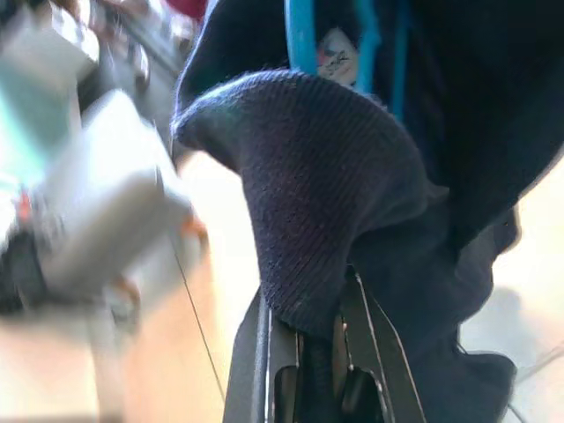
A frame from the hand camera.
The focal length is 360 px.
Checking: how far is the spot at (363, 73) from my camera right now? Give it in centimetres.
Its depth is about 10.8 cm.
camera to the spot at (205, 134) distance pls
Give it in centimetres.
That's 7.7 cm.
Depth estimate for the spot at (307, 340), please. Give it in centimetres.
The spot at (307, 340) sits about 6.8 cm away.
